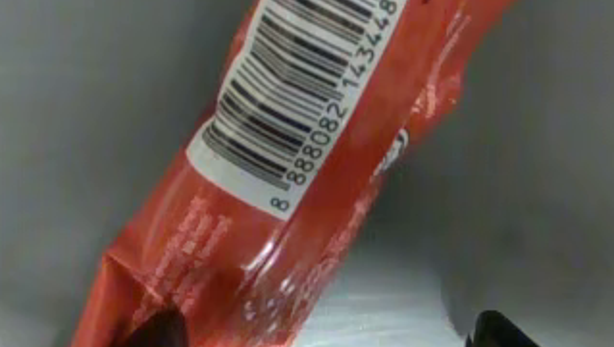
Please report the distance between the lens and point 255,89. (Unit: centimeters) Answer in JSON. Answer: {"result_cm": 9}
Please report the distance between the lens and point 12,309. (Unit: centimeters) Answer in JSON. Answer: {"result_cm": 11}
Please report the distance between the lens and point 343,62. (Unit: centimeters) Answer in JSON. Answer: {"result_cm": 8}
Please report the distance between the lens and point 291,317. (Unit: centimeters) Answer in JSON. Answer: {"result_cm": 10}
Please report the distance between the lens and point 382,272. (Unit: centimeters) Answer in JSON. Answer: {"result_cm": 10}
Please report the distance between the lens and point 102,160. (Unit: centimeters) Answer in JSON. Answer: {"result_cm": 10}
